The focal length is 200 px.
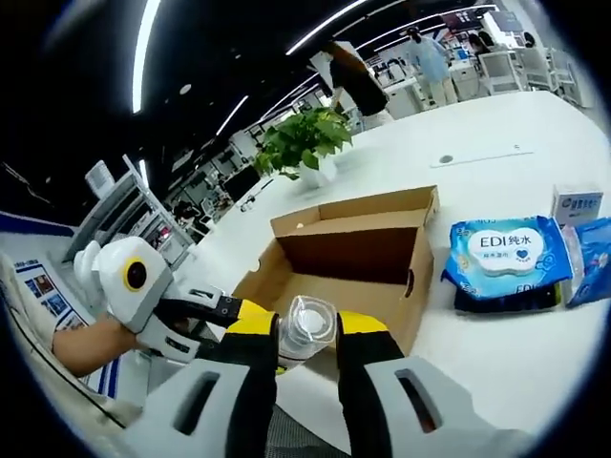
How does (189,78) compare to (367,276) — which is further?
(189,78)

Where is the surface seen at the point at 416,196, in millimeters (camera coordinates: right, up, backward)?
(204, 54, -331)

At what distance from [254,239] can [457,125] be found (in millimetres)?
855

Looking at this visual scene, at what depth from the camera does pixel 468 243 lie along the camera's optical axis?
0.191 metres

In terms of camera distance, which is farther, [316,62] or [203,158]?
[203,158]

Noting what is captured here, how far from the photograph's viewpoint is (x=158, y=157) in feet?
12.180

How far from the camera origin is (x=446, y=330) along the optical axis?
0.548ft

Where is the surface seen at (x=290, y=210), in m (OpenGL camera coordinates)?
(-0.059, 0.056, -0.744)

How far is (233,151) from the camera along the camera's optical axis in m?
5.742

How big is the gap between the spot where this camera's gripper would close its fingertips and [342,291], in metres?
0.199

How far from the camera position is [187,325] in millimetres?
179

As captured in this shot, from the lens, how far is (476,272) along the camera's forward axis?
15.6 cm

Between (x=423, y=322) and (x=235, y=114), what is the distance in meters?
6.211

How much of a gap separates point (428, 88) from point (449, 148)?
96.74 inches

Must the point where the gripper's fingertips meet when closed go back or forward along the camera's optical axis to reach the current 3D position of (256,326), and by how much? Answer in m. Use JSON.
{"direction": "back", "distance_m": 0.038}

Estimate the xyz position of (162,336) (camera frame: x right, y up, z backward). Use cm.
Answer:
(-12.1, -9.3, -11.7)

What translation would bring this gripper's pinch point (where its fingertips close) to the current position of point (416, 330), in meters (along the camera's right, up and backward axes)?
(0.117, -0.068, -0.058)

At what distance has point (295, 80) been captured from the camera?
16.240ft

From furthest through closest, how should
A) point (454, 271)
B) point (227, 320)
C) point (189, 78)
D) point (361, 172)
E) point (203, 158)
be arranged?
1. point (203, 158)
2. point (189, 78)
3. point (361, 172)
4. point (454, 271)
5. point (227, 320)

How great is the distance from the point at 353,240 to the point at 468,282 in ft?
0.555

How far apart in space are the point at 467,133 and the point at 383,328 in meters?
0.646

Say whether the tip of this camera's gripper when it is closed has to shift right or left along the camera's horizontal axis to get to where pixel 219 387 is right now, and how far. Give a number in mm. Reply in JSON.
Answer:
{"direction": "left", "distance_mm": 39}

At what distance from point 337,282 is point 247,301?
0.207m

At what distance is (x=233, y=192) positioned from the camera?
2.998 meters

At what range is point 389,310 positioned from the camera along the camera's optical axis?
236 mm

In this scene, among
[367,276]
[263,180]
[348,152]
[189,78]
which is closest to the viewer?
[367,276]

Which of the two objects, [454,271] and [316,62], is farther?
[316,62]
